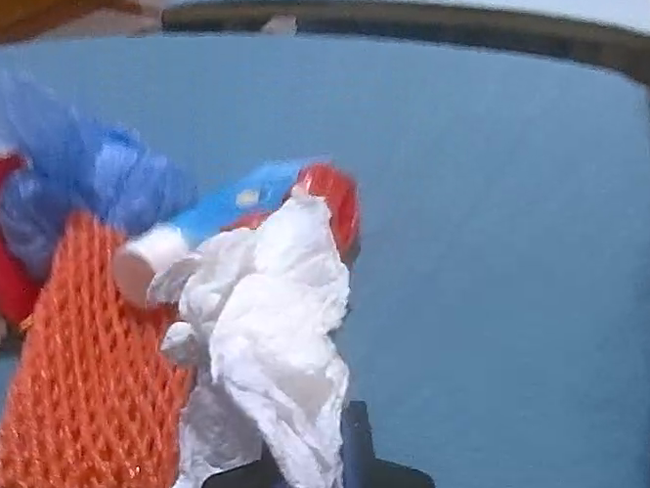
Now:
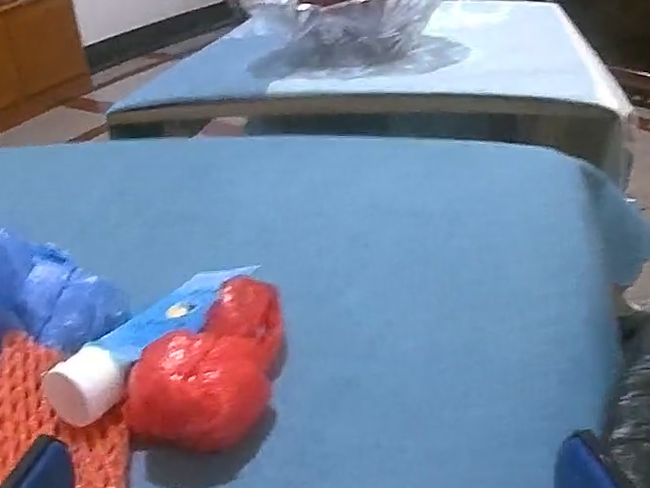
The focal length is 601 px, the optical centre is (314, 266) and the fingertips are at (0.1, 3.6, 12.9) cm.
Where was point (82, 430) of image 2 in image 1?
[149, 313]
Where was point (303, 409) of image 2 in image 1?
[380, 300]
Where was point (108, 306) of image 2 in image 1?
[176, 191]
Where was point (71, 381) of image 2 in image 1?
[142, 261]
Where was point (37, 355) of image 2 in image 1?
[103, 236]
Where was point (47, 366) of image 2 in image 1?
[113, 247]
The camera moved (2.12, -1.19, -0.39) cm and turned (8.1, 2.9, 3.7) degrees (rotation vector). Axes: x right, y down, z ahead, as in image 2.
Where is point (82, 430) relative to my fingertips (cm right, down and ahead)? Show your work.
In image 1: (149, 313)
Lens distortion: too large to triangulate
Depth by eye ≈ 22.9 cm
Right of the camera ≈ -9.6 cm
Down from the camera ≈ 6.8 cm
From the fingertips = (right, down, depth) − fingertips = (-9.6, 6.8, 22.9) − (0.1, 3.6, 12.9) = (-9.7, 3.2, 10.0) cm
Between the fingers? no
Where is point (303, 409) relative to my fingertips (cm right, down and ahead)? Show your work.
In image 1: (380, 300)
Lens distortion: small
With the camera's turn undone = (380, 300) rotated by (-8.1, -2.9, -3.7) degrees = (355, 383)
Parallax in x = 355 − 303 = 52 px
Pixels from centre = 355 − 314 = 41 px
Depth = (focal length × move right − pixels from centre × move ahead) ÷ parallax = (601 × 2.12 − 41 × (-0.39)) ÷ 52 = (1274.12 − (-15.99)) ÷ 52 = 1290.11 ÷ 52 = 24.8 cm
Right of the camera = (x − centre x) × depth ÷ focal length = (303 − 314) × 24.8 ÷ 601 = -0.5 cm
Down from the camera = (y − centre y) × depth ÷ focal length = (409 − 266) × 24.8 ÷ 601 = 5.9 cm
From the fingertips = (right, down, depth) − fingertips = (-0.5, 5.9, 24.8) − (0.1, 3.6, 12.9) = (-0.6, 2.3, 11.9) cm
Between the fingers? no
